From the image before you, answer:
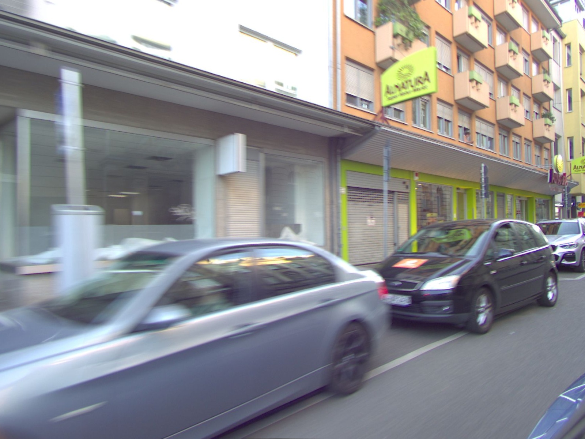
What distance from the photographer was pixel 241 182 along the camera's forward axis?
8815 mm

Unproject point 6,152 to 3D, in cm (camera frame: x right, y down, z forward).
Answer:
(-558, -125, 685)

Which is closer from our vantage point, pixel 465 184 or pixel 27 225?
pixel 27 225

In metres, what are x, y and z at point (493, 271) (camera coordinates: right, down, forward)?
(2.84, 0.70, 5.27)

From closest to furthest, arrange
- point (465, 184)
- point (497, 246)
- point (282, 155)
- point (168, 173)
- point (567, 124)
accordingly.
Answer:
point (497, 246) → point (282, 155) → point (168, 173) → point (465, 184) → point (567, 124)

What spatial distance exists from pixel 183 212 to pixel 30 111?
3176 millimetres

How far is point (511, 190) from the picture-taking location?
21041mm

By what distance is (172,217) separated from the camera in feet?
59.2

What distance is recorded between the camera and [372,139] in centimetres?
1049

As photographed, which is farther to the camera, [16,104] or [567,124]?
[567,124]

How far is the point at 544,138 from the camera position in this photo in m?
25.0

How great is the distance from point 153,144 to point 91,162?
341cm

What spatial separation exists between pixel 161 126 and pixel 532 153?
2486 centimetres

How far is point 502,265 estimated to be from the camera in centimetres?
539

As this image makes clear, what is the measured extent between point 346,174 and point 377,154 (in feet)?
3.83

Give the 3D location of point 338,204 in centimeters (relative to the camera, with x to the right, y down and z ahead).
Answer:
(137, -44, 1107)

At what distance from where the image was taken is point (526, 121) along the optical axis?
22997mm

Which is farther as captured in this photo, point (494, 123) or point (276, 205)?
point (494, 123)

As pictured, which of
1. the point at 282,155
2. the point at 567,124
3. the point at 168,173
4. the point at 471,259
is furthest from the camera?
the point at 567,124

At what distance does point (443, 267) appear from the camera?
512 centimetres

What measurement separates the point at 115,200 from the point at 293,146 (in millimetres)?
17473

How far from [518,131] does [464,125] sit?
287 inches

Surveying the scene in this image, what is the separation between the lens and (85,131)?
6.94m
